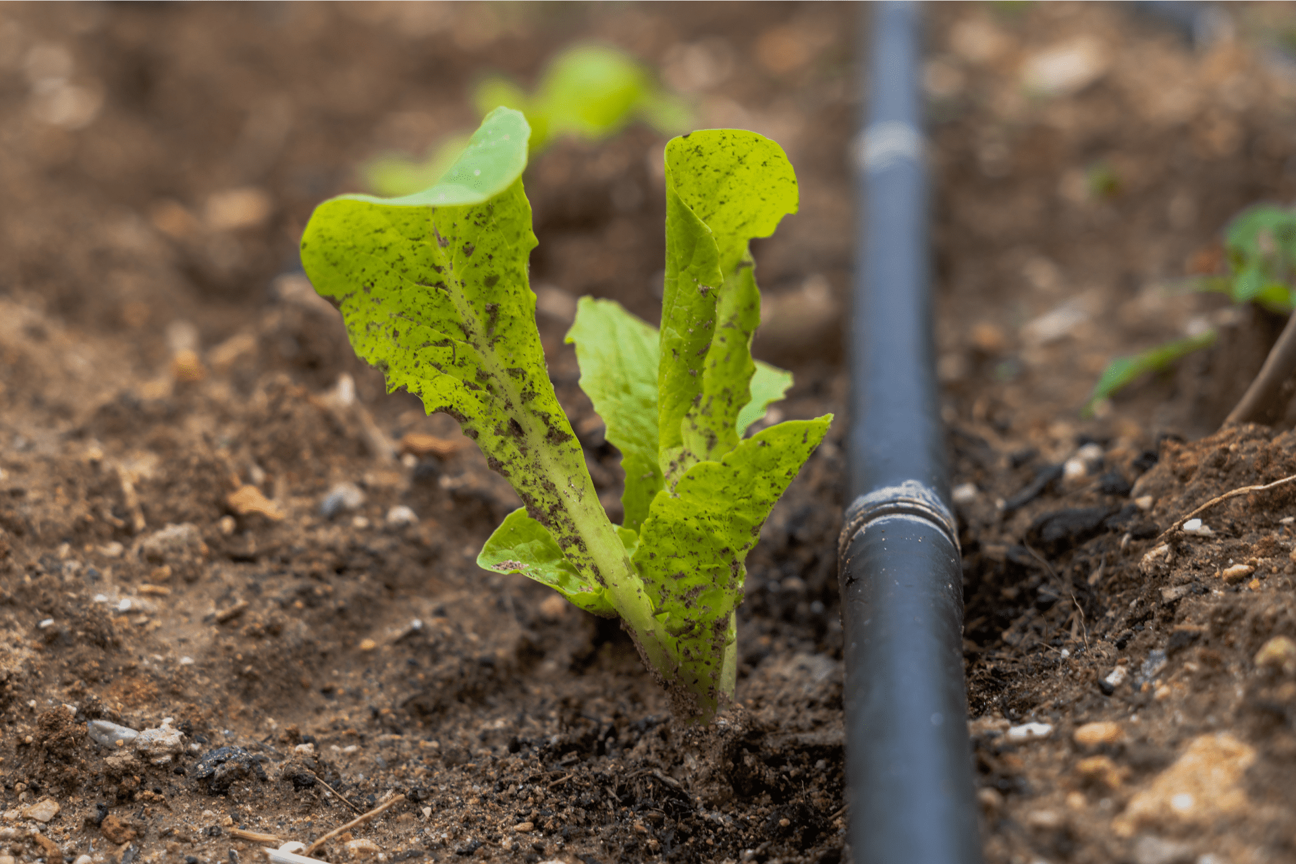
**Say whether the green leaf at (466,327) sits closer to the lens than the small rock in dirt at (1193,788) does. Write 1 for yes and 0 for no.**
0

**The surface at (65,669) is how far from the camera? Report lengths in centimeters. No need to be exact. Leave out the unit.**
19

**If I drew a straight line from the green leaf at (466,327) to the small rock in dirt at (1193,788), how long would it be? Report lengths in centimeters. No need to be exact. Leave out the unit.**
10

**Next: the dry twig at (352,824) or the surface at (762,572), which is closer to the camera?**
dry twig at (352,824)

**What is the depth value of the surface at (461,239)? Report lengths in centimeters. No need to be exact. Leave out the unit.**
16

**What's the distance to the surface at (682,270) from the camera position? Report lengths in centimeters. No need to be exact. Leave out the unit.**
17

